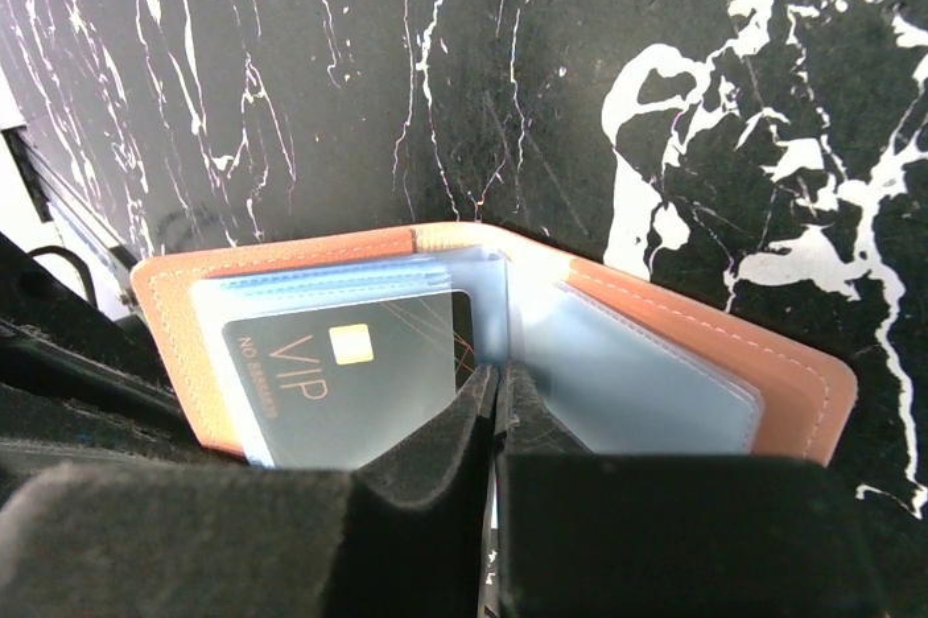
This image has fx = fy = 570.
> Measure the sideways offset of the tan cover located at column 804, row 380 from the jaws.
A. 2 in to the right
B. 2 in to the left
A.
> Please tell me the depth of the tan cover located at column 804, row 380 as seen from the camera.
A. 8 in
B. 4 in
B.
